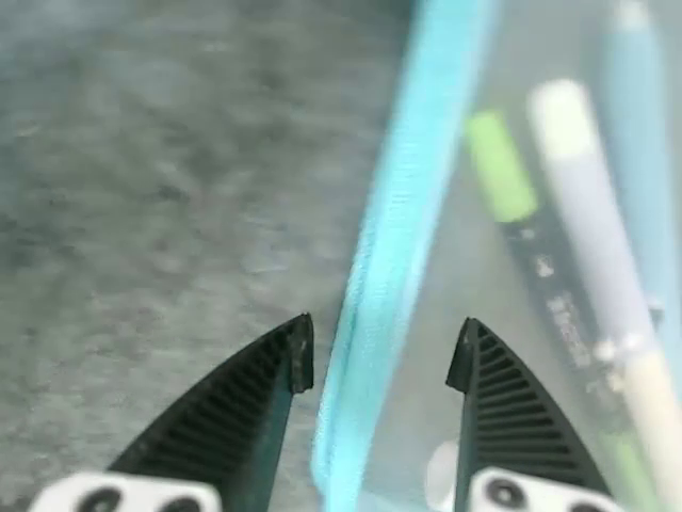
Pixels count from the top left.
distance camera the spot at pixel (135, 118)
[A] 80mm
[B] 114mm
B

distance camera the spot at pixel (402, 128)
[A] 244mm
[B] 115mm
B

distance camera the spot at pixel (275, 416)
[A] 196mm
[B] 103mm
B

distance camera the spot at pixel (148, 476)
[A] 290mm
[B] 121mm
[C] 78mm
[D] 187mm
C

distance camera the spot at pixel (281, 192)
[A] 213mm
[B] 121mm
B

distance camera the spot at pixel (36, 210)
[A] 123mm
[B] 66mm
A

